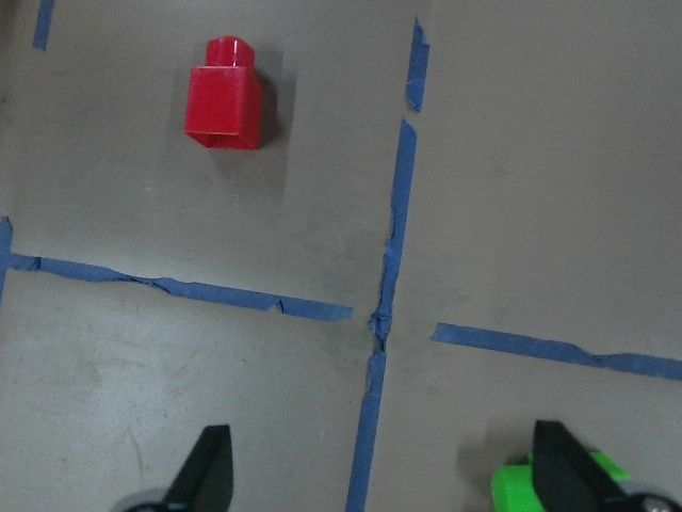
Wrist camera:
gripper approach distance the red block at (x=226, y=93) (centimetres) ... 11
sideways alignment to the red block at (x=226, y=93) (centimetres) ... left 7
the red block at (x=226, y=93) vert. offset from the tool axis, wrist cam (centimetres) ... up 13
